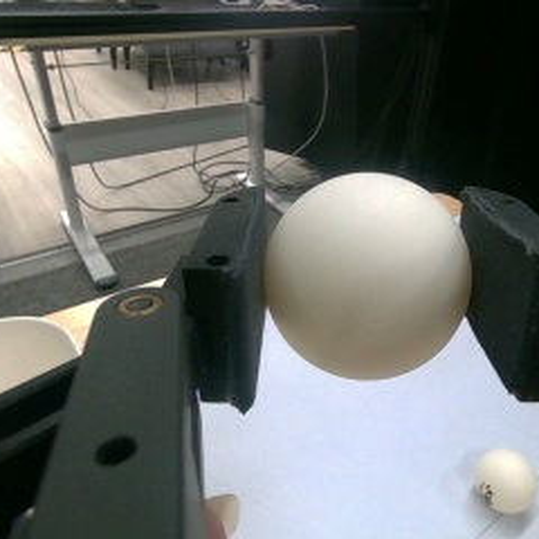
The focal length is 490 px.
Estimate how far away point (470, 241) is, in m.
0.109
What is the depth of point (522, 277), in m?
0.086
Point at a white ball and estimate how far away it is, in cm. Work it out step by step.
Pixel: (506, 486)
Edge pixels: (477, 481), (535, 481)
Size in pixels = 535 - 477 = 58 px
True size ≈ 3.7 cm
Distance = focal length · true size / size in pixels = 490 · 3.7 / 58 = 31.3 cm
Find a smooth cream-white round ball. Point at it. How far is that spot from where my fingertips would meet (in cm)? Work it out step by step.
Where the fingertips would meet: at (353, 248), depth ≈ 10.8 cm
Smooth cream-white round ball: at (367, 250), depth ≈ 9.8 cm
Forward = object depth - fingertip depth = 9.8 - 10.8 = -1.0 cm
Right of the fingertips ≈ 0.2 cm
Down from the fingertips ≈ 0.1 cm
Distance = √(forward² + right² + down²) = √((-1.0)² + 0.2² + 0.1²) = 1.0 cm
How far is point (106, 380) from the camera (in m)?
0.062
